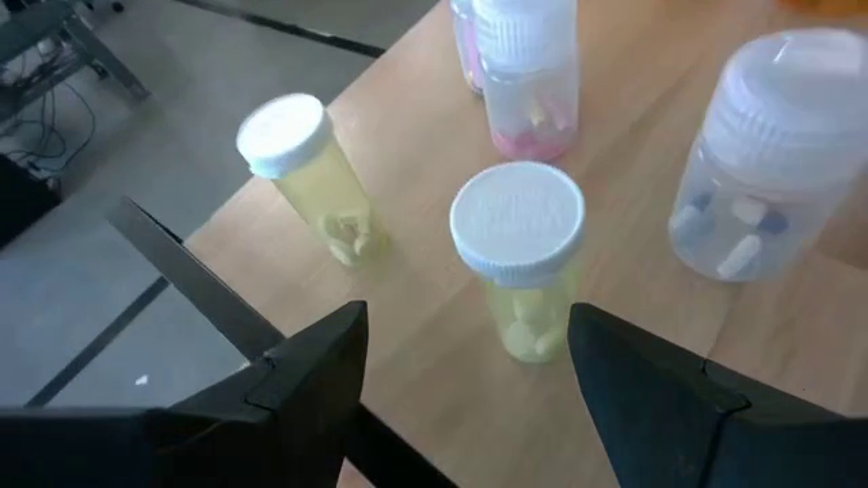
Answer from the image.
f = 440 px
In the camera image, which way should you not move to go from the yellow-green medicine bottle at column 290, row 149 toward the white cap at column 517, row 216, left or right? Left
Name the side of the yellow-green medicine bottle at column 290, row 149 where the white cap at column 517, row 216 is, right or left. Right
